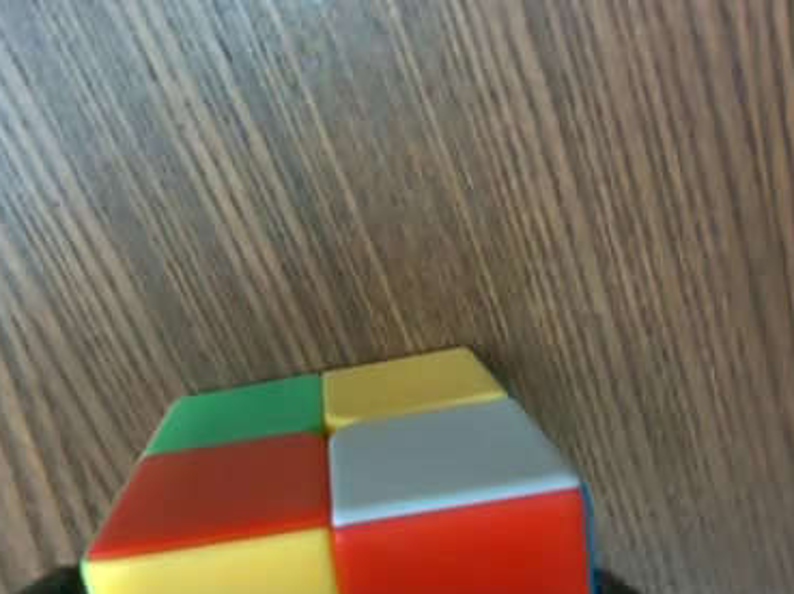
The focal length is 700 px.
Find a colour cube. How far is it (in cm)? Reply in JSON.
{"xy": [338, 575], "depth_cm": 6.9}
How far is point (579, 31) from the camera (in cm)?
10.4
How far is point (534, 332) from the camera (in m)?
0.115
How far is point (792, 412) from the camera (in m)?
0.121
